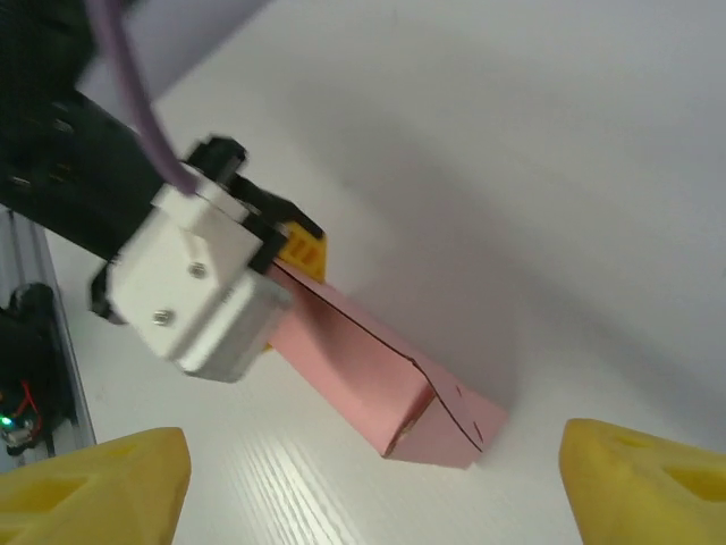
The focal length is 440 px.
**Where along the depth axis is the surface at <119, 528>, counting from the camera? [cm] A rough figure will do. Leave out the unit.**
7

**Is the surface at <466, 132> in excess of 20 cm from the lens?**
Yes.

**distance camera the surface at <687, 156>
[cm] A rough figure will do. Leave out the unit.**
29

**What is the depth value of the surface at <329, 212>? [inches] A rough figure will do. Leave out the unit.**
16

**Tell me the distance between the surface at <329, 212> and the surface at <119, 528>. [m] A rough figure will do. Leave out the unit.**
0.34

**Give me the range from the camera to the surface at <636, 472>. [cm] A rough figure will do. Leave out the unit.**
7

